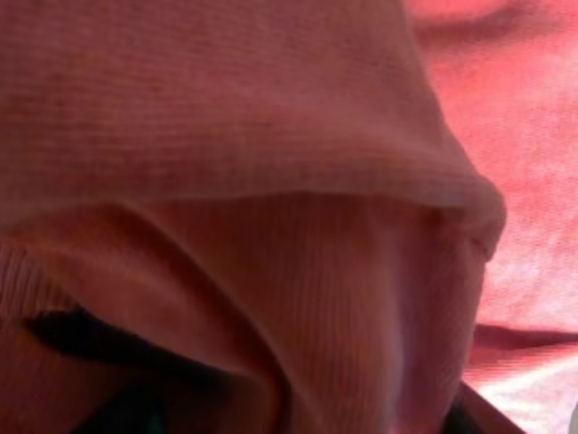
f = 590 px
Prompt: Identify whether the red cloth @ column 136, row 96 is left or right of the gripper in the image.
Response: Left.

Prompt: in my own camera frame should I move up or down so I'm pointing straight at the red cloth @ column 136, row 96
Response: Up.

